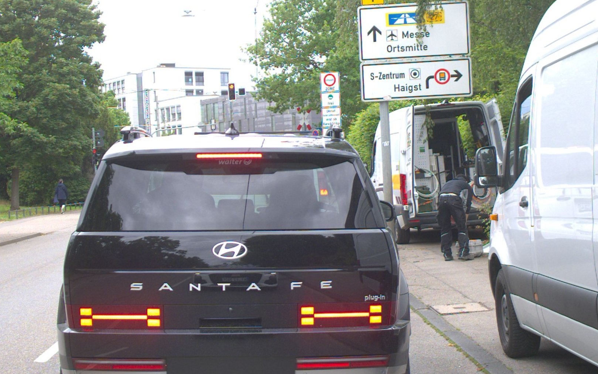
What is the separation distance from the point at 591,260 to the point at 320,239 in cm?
186

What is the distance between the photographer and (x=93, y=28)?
59455mm

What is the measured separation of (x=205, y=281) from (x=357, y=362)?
0.86m

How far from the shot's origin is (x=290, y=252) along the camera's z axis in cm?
606

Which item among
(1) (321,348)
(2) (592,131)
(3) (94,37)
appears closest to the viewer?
(1) (321,348)

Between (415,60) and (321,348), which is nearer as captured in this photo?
(321,348)

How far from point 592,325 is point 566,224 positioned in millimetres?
782

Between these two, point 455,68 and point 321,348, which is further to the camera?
point 455,68

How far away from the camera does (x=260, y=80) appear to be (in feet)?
212

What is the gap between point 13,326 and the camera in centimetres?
1262

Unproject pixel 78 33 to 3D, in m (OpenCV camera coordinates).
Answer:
(-10.78, -7.46, 61.54)

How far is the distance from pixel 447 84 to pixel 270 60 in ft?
133

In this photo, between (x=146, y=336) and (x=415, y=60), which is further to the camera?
(x=415, y=60)

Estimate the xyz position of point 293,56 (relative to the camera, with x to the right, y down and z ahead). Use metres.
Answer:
(-0.29, -6.52, 63.72)

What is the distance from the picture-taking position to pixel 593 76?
720 centimetres

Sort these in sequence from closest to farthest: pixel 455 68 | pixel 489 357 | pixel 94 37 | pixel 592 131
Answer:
1. pixel 592 131
2. pixel 489 357
3. pixel 455 68
4. pixel 94 37

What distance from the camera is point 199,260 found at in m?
6.01

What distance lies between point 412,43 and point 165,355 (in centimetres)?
1742

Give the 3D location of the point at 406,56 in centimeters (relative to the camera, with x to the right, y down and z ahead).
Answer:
(195, -235, 2295)

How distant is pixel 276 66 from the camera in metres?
62.1

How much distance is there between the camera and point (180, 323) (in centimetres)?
599

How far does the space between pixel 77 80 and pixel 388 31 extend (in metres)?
37.3

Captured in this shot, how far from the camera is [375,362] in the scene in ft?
20.0
